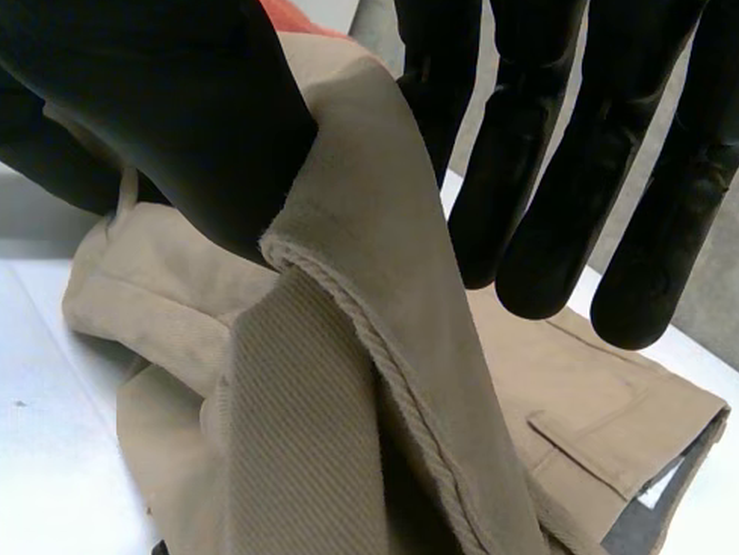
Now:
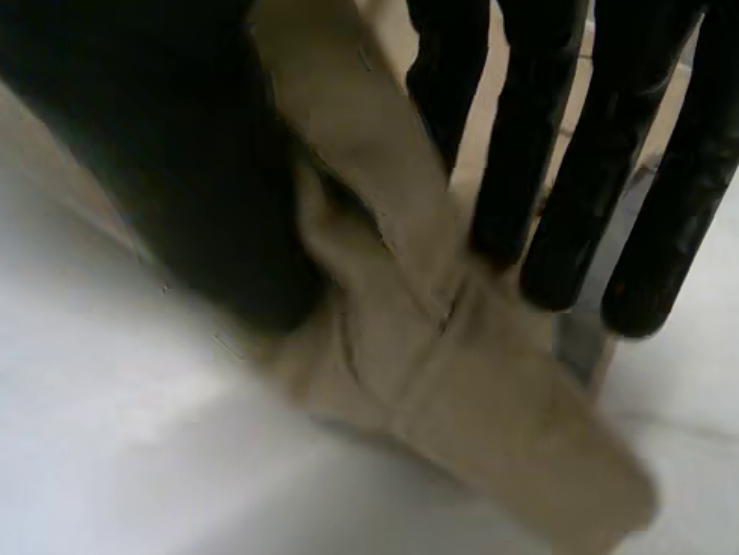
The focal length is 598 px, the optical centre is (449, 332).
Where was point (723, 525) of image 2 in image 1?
out of view
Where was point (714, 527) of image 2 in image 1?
out of view
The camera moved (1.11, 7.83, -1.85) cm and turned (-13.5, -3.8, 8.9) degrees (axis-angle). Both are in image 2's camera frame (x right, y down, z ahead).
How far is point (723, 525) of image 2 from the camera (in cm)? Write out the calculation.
In image 1: out of view, so can't triangulate
Depth by eye ≈ 14.9 cm
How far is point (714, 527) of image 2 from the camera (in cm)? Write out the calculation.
In image 1: out of view, so can't triangulate
Depth by eye ≈ 14.7 cm
